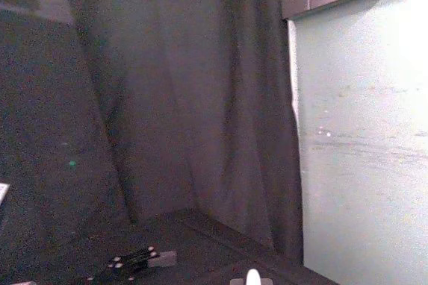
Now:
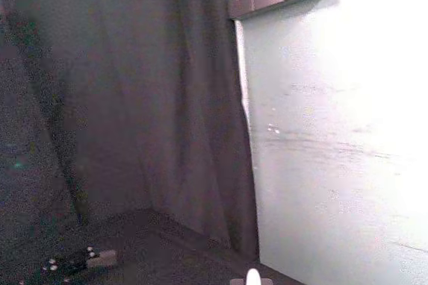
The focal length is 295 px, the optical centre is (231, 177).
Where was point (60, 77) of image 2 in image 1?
[117, 79]
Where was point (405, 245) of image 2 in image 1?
out of view
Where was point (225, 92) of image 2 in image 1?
[275, 93]
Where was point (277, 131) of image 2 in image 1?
[328, 134]
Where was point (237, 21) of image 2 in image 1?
[289, 21]
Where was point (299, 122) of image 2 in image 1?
[353, 125]
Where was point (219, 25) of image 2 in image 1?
[272, 25]
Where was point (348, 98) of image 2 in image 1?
[412, 99]
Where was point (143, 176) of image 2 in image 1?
[190, 176]
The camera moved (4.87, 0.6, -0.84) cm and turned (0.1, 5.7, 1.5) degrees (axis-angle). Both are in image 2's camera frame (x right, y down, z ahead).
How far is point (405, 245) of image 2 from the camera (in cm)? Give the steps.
In image 1: out of view, so can't triangulate
Depth by eye ≈ 63.2 cm
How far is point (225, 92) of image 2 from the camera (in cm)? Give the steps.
In image 1: (275, 93)
Lens distortion: small
With the camera's turn undone = (275, 93) rotated by (-0.1, -5.7, -1.5) degrees = (243, 94)
Disparity in x = 243 - 225 = 18 px
Pixels from centre = 243 - 231 = 12 px
Depth = (focal length · move right - pixels from centre · move ahead) / disparity = (295 · 4.87 - 12 · (-0.84)) / 18 = (1436.65 - (-10.08)) / 18 = 1446.73 / 18 = 80.4 cm
